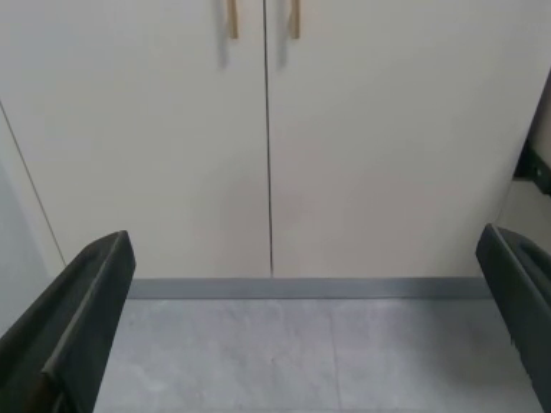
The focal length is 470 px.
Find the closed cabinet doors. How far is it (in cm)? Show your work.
Location: (245, 130)
Opposite edges: (15, 138), (266, 138)
Size in the image = 266 - 15 = 251 px
Actual size: about 40.5 cm
Depth = focal length * actual size / size in the image = 470 * 40.5 / 251 = 75.8 cm
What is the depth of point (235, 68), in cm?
67.5
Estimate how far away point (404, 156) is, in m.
0.77
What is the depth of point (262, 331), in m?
0.99
